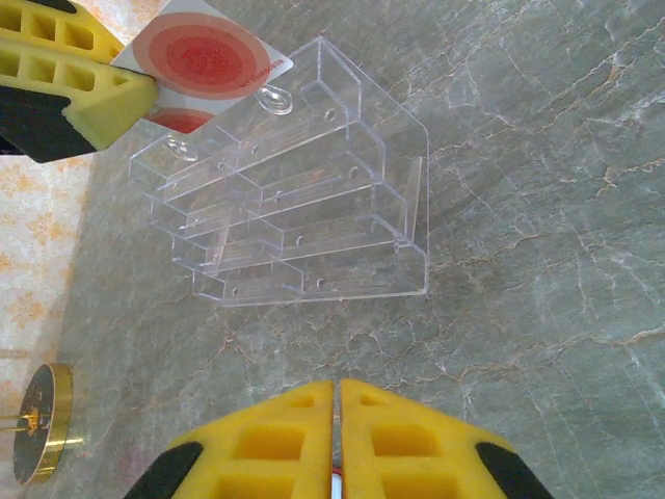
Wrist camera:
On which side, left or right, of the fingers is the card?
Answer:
left
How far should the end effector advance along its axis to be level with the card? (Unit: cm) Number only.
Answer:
11.8
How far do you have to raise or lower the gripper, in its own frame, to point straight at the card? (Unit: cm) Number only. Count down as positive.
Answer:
-6.7
